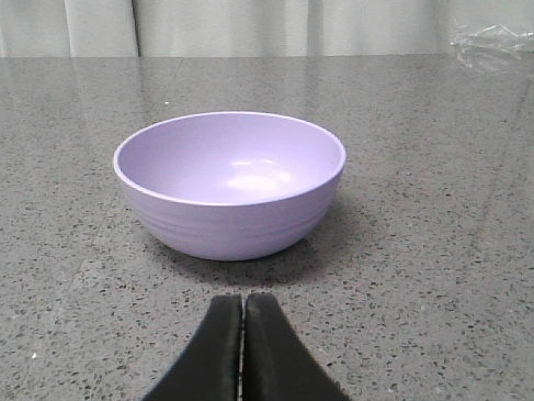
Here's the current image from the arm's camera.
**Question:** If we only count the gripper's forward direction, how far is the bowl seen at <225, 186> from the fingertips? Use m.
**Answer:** roughly 0.248m

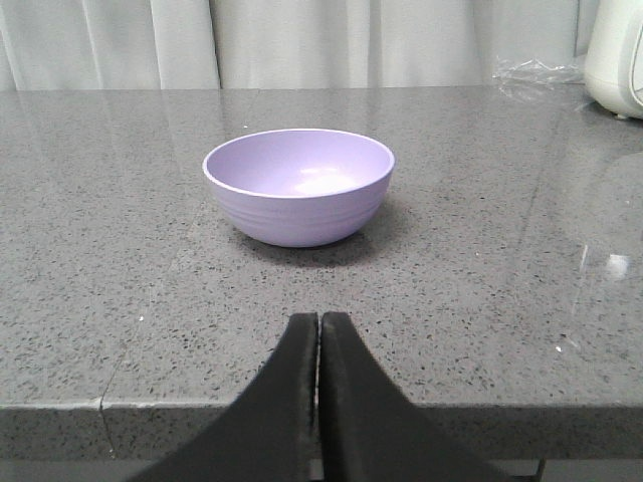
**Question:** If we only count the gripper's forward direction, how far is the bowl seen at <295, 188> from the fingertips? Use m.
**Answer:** roughly 0.293m

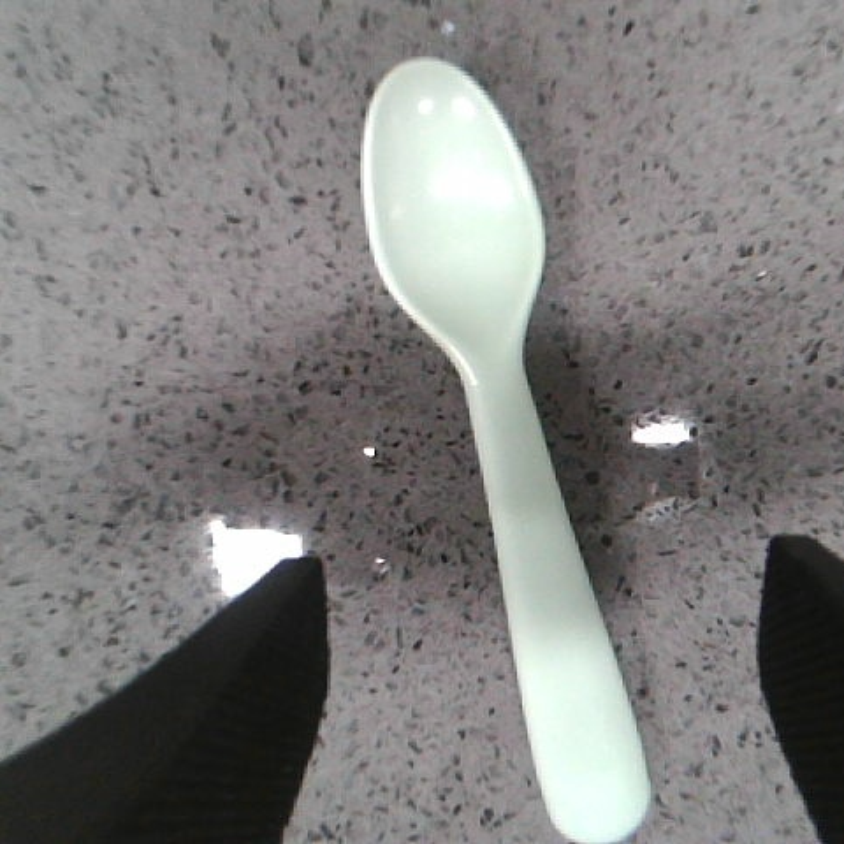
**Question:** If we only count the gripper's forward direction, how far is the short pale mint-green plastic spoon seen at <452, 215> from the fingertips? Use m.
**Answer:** roughly 0.071m

